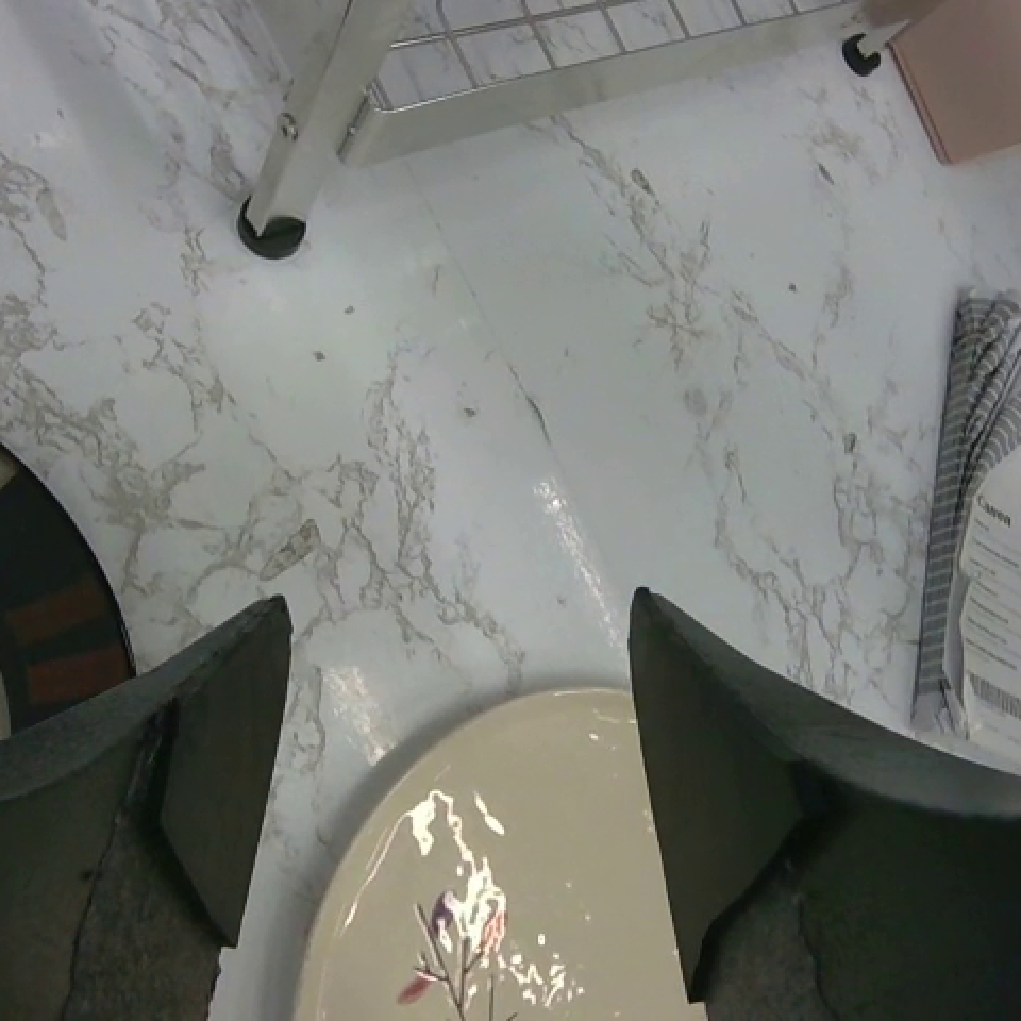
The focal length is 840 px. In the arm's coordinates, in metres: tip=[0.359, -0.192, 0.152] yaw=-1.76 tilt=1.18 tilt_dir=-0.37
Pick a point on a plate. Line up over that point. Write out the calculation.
Plate: pixel (498, 894)
Spot straight below the gripper: (292, 675)
Error right in the image ≈ 0.075 m
Error up in the image ≈ -0.071 m
Image right, in the arm's axes = (cos(yaw), sin(yaw)) = (cos(-1.76), sin(-1.76)) = (-0.188, -0.982)
Image up, in the arm's axes = (-sin(yaw), cos(yaw)) = (0.982, -0.188)
Move = error right · image right + error up · image up = 0.075 · (-0.188, -0.982) + (-0.071) · (0.982, -0.188) = (-0.084, -0.060) m
New position = tip + move = (0.359, -0.192) + (-0.084, -0.060) = (0.275, -0.252) m
Distance to move = √((-0.084)² + (-0.060)²) = 0.103 m
Lined up before the move (within 0.02 m)? 0.103 ≥ 0.02, so no
